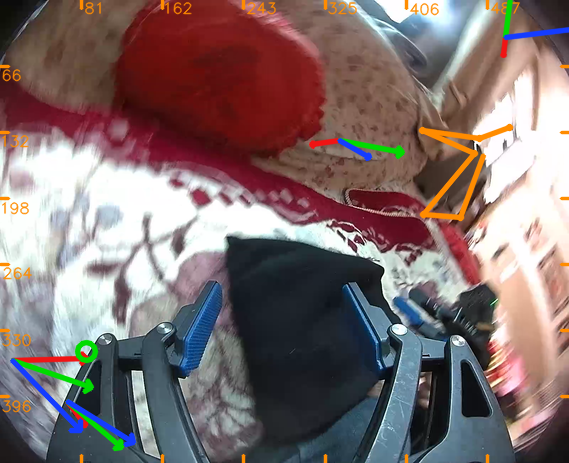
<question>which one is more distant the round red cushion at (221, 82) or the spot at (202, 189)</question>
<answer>The round red cushion at (221, 82)</answer>
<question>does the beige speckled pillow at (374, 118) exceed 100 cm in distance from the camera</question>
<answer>No</answer>
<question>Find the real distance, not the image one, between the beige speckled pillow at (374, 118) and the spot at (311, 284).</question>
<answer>Approximately 67.3 cm</answer>
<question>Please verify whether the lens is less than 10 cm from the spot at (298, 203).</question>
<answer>No</answer>
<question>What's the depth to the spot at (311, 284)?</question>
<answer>Approximately 17.0 cm</answer>
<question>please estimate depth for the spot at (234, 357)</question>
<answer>Approximately 14.0 cm</answer>
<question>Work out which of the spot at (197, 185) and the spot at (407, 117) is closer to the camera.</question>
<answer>The spot at (197, 185)</answer>
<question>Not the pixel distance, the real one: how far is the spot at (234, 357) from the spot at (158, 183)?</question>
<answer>Approximately 17.3 cm</answer>
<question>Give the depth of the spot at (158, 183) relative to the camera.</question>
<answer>Approximately 18.9 cm</answer>
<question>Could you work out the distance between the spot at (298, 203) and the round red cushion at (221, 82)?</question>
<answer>Approximately 22.9 cm</answer>
